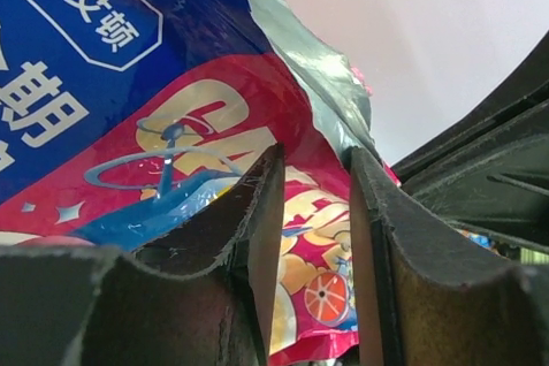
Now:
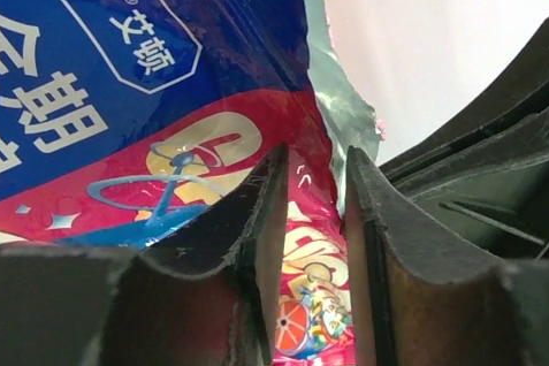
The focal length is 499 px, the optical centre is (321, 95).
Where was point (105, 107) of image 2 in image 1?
[81, 92]
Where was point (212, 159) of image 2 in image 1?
[203, 127]
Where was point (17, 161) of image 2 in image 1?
[10, 160]
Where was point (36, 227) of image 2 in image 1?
[45, 223]
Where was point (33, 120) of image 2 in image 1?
[16, 115]
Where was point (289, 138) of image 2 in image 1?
[273, 99]
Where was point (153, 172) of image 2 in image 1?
[146, 149]
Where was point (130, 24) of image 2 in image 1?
[85, 1]
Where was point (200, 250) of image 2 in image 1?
on the gripper
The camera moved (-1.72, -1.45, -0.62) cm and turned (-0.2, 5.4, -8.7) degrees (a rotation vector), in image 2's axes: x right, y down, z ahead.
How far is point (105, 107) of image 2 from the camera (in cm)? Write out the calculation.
In image 1: (81, 92)
Lens distortion: small
Without the rotation = (81, 92) rotated by (0.2, -5.4, 8.7) degrees = (24, 48)
Disparity in x = 24 − 105 = -81 px
Pixels from centre = 24 − 321 = -297 px
Depth = (focal length × move right − pixels from centre × move ahead) ÷ disparity = (499 × (-1.72) − (-297) × (-0.62)) ÷ (-81) = (-858.28 − 184.14) ÷ (-81) = -1042.42 ÷ (-81) = 12.9 cm
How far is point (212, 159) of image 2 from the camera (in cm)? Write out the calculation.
In image 1: (203, 127)
Lens distortion: small
Without the rotation = (203, 127) rotated by (0.2, -5.4, 8.7) degrees = (149, 104)
Disparity in x = 149 − 212 = -63 px
Pixels from centre = 149 − 321 = -172 px
Depth = (focal length × move right − pixels from centre × move ahead) ÷ disparity = (499 × (-1.72) − (-172) × (-0.62)) ÷ (-63) = (-858.28 − 106.64) ÷ (-63) = -964.92 ÷ (-63) = 15.3 cm
